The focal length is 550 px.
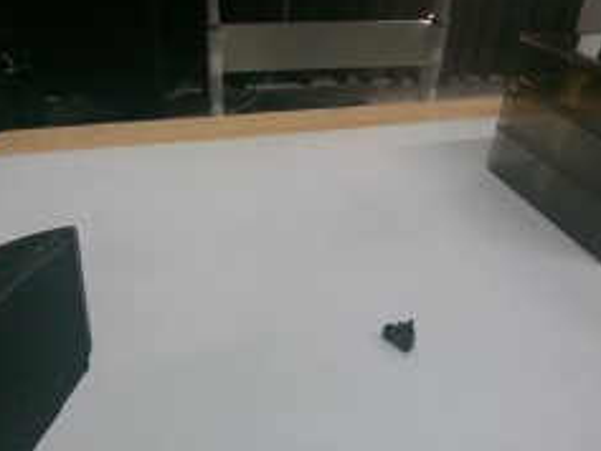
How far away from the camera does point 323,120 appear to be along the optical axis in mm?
543

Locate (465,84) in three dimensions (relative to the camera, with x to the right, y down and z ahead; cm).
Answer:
(75.5, -64.3, 251.5)

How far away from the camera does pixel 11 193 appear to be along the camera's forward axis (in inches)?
14.40

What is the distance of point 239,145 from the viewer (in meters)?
0.441

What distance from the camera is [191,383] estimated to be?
0.239m

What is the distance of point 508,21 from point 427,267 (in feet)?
8.026

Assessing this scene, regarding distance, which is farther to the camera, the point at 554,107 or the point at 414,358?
the point at 554,107

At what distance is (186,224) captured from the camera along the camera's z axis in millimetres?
344

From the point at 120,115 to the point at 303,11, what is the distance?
0.753 m

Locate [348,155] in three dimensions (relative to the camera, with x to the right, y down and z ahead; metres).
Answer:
(0.038, -0.055, 0.436)

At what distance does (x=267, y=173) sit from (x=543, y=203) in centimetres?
19.3

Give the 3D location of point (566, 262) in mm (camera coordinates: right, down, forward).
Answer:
(160, 22, 328)

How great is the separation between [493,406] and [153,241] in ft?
0.672

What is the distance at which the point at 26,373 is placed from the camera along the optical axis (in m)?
0.075

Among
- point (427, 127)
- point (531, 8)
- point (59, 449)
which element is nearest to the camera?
point (59, 449)

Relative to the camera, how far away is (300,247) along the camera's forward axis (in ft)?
1.076

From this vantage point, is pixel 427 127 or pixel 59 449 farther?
pixel 427 127

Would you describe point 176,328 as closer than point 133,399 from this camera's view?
No

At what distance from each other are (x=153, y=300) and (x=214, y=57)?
1.537 m

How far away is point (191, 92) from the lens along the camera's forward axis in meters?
2.114

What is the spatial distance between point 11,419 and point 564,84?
1.163 feet

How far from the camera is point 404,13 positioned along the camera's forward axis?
2.059m

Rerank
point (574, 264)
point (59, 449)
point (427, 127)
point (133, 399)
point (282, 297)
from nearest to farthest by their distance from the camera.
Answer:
point (59, 449) < point (133, 399) < point (282, 297) < point (574, 264) < point (427, 127)
